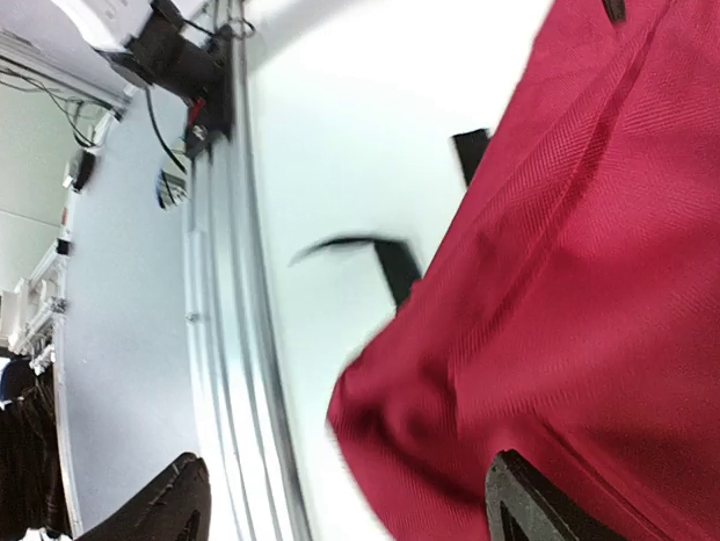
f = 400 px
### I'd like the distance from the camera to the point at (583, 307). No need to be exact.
150 mm

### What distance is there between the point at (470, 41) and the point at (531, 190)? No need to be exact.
160 mm

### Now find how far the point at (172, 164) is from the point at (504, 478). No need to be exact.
461 mm

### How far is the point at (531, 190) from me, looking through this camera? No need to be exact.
169 mm

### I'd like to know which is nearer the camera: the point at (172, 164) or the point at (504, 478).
The point at (504, 478)

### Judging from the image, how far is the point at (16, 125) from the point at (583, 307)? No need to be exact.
1680 mm

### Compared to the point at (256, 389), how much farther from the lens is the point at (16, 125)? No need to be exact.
721 mm

